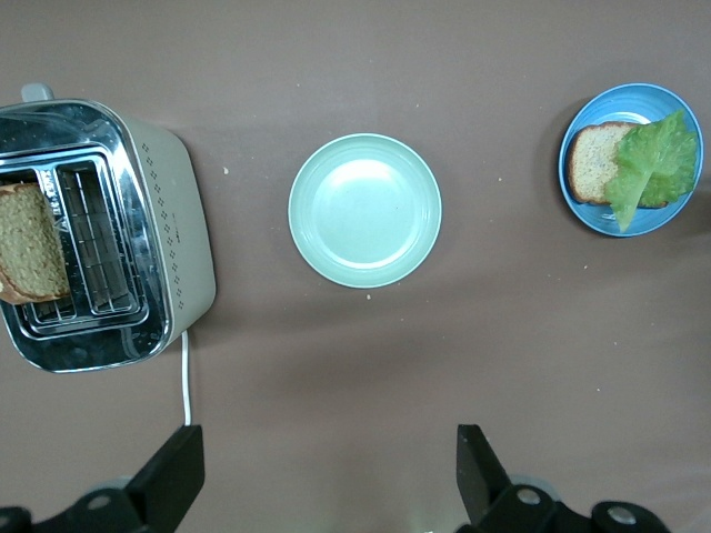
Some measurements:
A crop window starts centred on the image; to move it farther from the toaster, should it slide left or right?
right
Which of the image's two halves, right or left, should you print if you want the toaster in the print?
left
